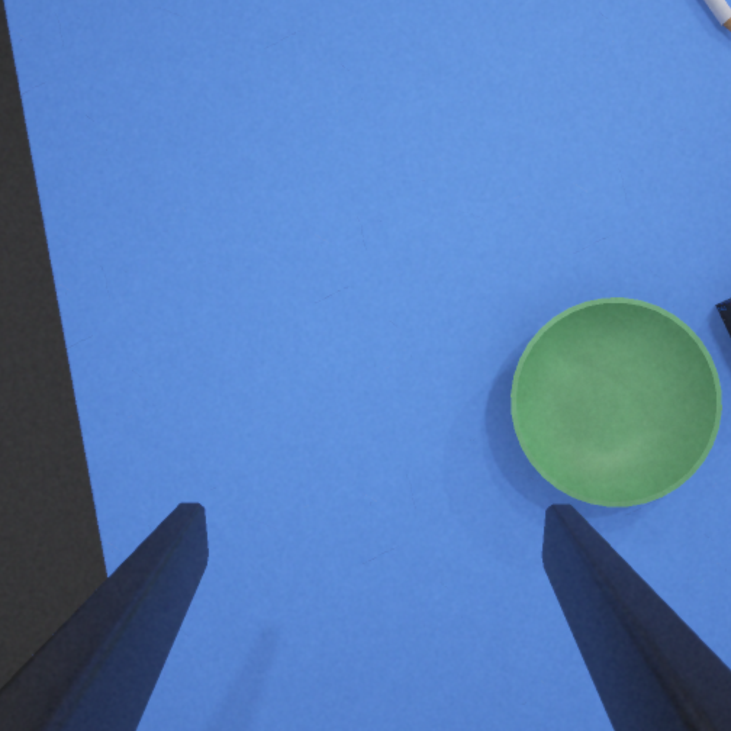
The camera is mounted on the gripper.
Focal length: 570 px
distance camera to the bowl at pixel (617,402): 13.5 inches
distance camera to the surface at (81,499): 40.7 inches
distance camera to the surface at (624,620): 3.3 inches
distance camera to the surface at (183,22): 13.9 inches
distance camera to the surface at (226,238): 13.8 inches
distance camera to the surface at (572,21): 13.7 inches
